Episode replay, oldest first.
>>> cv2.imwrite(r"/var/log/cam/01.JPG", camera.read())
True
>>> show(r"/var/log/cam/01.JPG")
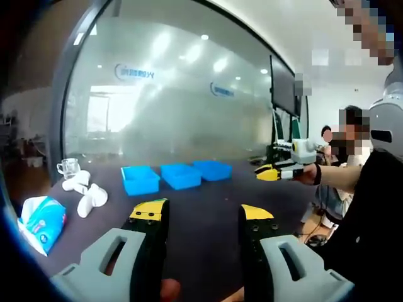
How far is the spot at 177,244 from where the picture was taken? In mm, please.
202 mm

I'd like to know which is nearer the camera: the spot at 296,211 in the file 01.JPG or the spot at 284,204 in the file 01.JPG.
The spot at 296,211 in the file 01.JPG

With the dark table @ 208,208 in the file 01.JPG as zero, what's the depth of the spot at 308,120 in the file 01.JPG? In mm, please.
1643 mm

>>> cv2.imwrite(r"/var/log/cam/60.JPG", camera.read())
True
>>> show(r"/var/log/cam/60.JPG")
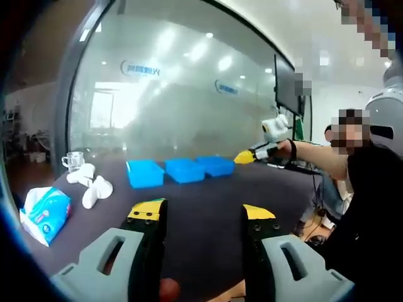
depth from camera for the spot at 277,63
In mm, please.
666 mm

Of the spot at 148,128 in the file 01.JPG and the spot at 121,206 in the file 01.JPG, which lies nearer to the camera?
The spot at 121,206 in the file 01.JPG

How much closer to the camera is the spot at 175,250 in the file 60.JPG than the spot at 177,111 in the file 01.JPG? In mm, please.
593 mm

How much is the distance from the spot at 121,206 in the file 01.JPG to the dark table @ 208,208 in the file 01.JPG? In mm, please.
259 mm

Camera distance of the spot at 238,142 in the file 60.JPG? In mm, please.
1060 mm

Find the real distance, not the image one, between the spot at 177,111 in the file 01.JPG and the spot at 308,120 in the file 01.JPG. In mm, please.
2546 mm

